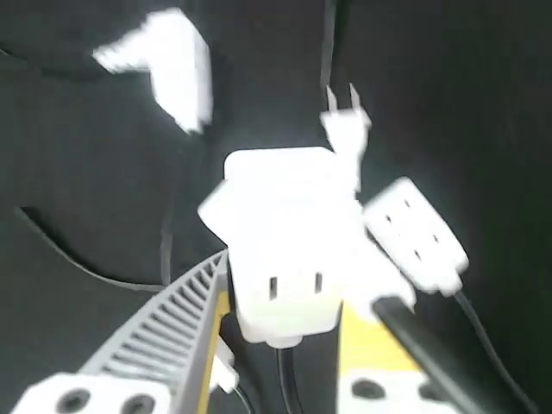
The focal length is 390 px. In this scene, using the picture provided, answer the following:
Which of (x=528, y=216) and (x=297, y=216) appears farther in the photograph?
(x=528, y=216)

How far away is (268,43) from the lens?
0.228m

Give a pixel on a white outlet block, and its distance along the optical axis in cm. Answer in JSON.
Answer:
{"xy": [280, 216], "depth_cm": 10.6}

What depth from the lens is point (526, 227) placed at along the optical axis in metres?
0.209

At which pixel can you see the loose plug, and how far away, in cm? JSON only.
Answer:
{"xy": [345, 129], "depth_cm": 20.8}

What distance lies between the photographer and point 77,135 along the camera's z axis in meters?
0.232

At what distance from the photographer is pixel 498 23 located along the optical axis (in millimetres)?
220

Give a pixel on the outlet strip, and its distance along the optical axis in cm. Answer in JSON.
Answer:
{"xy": [416, 237], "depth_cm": 19.3}

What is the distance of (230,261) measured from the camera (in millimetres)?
118

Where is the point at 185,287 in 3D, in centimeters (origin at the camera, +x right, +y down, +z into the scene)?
(-2.2, 2.3, 10.7)

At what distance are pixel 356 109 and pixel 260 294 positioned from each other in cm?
14.4

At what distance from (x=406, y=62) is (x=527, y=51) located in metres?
0.066

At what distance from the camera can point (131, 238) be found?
22.4 cm

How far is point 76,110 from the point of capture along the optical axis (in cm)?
23.4

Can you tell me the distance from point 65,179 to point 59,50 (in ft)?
0.260

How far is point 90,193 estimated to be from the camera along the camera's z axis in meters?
0.228

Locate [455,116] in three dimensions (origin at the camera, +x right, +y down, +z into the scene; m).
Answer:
(0.104, -0.047, 0.217)

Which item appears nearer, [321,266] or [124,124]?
[321,266]

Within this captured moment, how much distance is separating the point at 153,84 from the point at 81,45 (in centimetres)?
5.1

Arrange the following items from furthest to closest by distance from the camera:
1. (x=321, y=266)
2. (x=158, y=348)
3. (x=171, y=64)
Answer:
(x=171, y=64)
(x=321, y=266)
(x=158, y=348)
